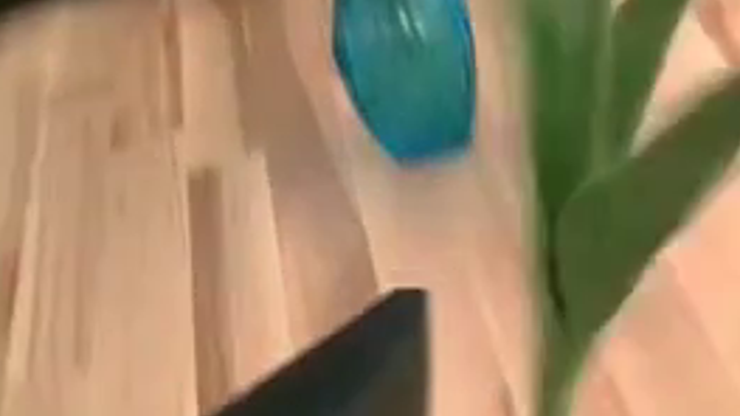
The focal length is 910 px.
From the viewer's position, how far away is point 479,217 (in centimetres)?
46.3

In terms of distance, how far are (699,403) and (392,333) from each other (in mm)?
313

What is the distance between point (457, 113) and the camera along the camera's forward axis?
0.466 metres

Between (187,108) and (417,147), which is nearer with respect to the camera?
(417,147)

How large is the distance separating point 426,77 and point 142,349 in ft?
0.606

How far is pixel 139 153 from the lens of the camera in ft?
1.827

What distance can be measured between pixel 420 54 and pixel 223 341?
0.534 feet

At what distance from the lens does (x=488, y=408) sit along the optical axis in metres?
0.388

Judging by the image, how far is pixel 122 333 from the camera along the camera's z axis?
0.465 m

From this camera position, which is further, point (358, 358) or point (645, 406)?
point (645, 406)

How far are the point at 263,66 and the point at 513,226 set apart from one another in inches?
8.57

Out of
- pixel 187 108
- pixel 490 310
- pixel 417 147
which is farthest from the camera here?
pixel 187 108

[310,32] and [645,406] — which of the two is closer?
[645,406]

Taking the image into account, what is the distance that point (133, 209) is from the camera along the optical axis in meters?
0.523

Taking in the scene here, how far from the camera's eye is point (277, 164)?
1.717 ft

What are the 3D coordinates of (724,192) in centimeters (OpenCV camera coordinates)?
(17.8, -0.7, 43.7)

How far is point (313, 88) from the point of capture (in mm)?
565

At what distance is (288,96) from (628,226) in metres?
0.446

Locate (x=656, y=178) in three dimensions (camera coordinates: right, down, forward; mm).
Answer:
(42, -4, 128)

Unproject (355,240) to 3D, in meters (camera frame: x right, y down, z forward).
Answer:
(-0.005, 0.016, 0.472)

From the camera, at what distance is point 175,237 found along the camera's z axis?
0.502m

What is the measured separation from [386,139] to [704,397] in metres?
0.207

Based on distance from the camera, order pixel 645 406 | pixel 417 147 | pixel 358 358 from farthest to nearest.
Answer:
pixel 417 147 → pixel 645 406 → pixel 358 358
